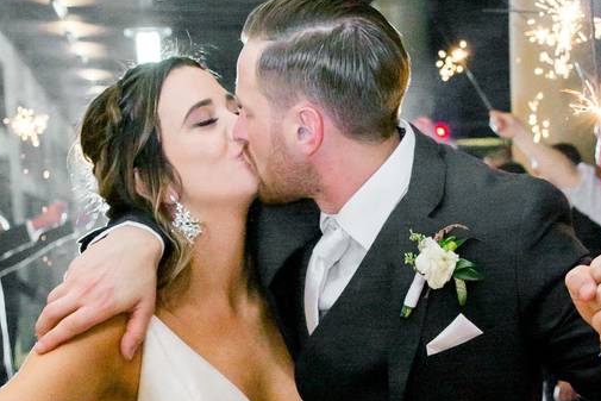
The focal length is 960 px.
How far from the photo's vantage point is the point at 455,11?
3.43 metres

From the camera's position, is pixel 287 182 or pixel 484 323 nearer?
pixel 484 323

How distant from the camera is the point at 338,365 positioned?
3.91 ft

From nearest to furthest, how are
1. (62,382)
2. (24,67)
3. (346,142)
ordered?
(62,382) < (346,142) < (24,67)

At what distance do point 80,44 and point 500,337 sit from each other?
2.31 meters

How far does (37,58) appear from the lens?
10.1 feet

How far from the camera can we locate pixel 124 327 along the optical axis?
1.28 meters

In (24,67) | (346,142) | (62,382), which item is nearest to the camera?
(62,382)

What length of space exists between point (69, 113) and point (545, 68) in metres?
1.63

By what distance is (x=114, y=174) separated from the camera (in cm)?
147

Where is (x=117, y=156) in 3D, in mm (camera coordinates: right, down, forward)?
(-283, -68, 1475)

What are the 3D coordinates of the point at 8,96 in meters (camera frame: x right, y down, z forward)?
(-0.95, -0.34, 3.11)

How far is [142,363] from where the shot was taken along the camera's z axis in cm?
132

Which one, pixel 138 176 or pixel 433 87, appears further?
pixel 433 87

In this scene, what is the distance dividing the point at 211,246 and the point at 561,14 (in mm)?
2349

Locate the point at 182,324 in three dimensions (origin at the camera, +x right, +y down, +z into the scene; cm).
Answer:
(-17, 18, 140)

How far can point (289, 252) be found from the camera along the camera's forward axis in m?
1.40

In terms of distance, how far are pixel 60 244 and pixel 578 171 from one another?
1.77m

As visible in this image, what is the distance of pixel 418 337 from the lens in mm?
1174

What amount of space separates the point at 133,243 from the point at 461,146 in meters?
2.22

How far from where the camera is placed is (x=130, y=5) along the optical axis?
10.5 ft

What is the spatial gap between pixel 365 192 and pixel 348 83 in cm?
16
